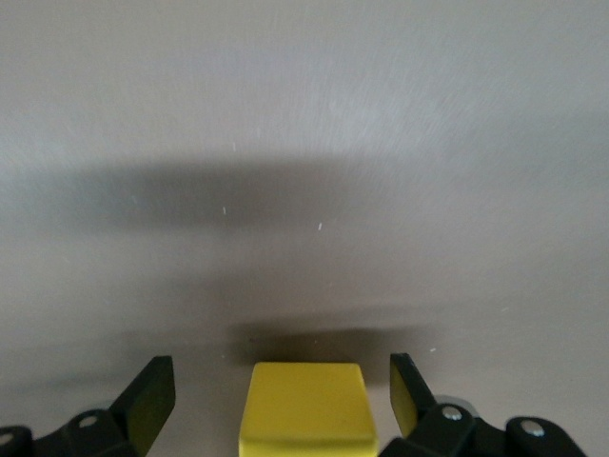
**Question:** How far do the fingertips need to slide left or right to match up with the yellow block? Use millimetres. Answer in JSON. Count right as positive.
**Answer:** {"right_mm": 11}

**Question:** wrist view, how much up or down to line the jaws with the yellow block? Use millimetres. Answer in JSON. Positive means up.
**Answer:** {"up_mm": -7}

